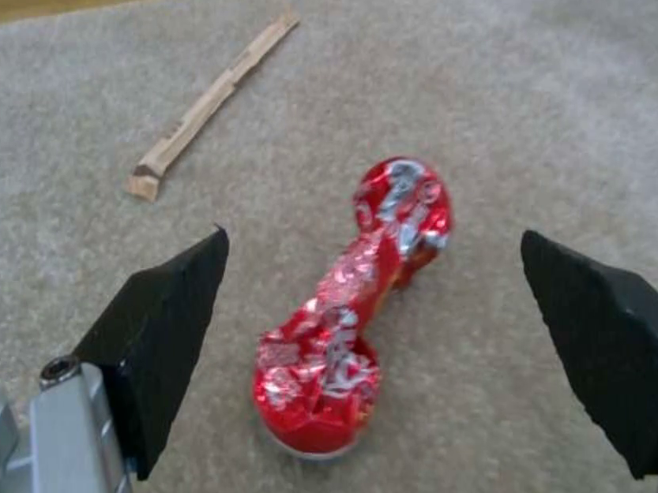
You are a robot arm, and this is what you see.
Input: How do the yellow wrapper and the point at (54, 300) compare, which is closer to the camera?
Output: I can't spot any yellow wrapper.
